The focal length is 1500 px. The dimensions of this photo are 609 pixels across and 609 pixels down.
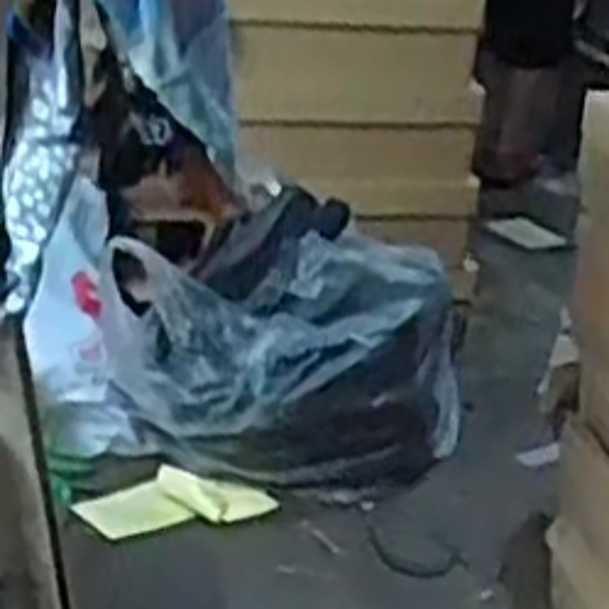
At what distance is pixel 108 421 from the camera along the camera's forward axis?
5.313 ft

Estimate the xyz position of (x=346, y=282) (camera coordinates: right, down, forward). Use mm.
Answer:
(44, -22, 1586)

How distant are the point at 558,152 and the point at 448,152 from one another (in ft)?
2.524

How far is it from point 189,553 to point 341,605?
155mm

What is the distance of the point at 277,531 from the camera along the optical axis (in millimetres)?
1535

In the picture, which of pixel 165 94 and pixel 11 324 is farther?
pixel 11 324

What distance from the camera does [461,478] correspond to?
1.649 meters

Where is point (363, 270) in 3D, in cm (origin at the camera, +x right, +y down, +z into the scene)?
(6.4, -3.6, 163.9)

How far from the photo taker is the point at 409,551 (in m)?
1.525

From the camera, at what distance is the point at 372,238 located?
1780 millimetres

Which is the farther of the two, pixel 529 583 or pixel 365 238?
pixel 365 238

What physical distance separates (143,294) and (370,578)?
1.457ft

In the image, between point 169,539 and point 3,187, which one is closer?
point 3,187

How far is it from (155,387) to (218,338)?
85 millimetres

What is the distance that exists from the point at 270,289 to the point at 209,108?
69.5 centimetres

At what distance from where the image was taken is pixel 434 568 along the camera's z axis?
1.507 meters

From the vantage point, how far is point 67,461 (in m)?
1.569

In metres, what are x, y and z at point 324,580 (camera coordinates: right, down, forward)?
(0.019, 0.271, 1.456)

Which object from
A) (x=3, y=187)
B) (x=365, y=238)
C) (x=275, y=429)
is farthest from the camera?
(x=365, y=238)

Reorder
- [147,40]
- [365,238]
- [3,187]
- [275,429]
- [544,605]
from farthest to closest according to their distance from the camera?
[365,238], [275,429], [544,605], [3,187], [147,40]

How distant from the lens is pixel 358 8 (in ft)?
5.847

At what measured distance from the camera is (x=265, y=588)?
1436 millimetres

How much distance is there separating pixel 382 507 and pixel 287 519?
107mm
